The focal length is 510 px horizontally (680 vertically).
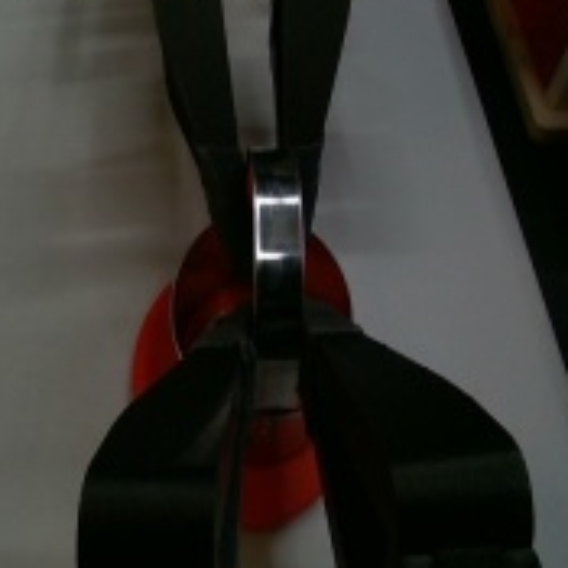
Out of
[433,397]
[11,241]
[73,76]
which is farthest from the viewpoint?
[73,76]

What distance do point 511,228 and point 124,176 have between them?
17.4cm

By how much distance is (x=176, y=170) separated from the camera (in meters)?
0.232

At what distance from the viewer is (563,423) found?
0.638 feet

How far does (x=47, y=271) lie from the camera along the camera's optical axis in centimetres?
20.4

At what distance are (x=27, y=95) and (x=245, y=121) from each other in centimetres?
11.2

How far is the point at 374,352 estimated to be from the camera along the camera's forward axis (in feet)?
0.349

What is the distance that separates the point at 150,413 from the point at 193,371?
16 mm

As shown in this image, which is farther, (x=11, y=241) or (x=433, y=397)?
(x=11, y=241)

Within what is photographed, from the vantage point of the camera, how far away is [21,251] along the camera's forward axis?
0.679ft

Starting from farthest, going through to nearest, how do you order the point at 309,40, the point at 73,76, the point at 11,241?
1. the point at 73,76
2. the point at 11,241
3. the point at 309,40

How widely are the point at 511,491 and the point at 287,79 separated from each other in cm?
11.2

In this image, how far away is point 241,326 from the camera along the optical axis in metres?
0.121

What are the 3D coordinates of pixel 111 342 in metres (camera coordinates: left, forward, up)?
(0.067, 0.193, -0.017)

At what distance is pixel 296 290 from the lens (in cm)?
12.0

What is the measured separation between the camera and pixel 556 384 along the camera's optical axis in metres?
0.201

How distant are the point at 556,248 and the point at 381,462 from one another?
0.618 ft

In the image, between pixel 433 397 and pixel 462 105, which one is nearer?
pixel 433 397

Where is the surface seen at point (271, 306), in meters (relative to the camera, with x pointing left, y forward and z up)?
(0.003, 0.119, -0.004)

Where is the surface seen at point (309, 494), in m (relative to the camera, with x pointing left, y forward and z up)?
(-0.008, 0.169, -0.052)

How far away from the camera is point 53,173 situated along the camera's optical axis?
226mm

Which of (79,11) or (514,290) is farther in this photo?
(79,11)

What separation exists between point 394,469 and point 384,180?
0.175 m
